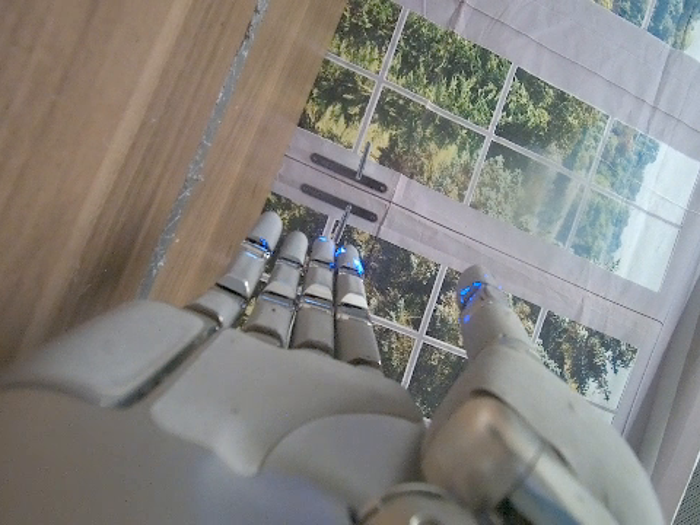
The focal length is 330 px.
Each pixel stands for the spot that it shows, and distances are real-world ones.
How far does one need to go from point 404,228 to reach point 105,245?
1.341 ft

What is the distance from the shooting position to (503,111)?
1.760 feet

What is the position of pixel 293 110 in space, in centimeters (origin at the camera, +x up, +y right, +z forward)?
(18.9, -7.4, 45.0)

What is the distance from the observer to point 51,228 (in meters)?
0.137

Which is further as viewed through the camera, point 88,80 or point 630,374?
point 630,374

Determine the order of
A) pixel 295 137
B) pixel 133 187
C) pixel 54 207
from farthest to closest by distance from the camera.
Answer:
pixel 295 137, pixel 133 187, pixel 54 207

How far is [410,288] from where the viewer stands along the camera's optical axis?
522 millimetres

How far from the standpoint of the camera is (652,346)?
0.563 metres

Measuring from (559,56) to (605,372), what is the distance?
514mm

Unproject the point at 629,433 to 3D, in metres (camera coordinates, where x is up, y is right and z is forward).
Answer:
(-0.289, 0.510, 0.561)

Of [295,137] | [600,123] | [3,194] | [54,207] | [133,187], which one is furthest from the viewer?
[600,123]

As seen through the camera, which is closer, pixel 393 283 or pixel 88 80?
pixel 88 80

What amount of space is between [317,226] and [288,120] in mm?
143

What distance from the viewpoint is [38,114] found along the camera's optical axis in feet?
0.377

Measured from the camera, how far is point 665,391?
565 mm

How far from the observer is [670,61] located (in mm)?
559

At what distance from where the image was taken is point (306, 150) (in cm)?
50.4

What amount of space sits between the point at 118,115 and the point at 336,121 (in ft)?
1.302

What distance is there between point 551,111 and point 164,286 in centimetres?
61.6

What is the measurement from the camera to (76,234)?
0.496ft

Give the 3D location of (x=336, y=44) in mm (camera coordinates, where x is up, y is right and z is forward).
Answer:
(309, -20, 514)

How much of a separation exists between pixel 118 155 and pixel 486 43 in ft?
1.890

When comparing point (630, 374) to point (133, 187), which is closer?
point (133, 187)
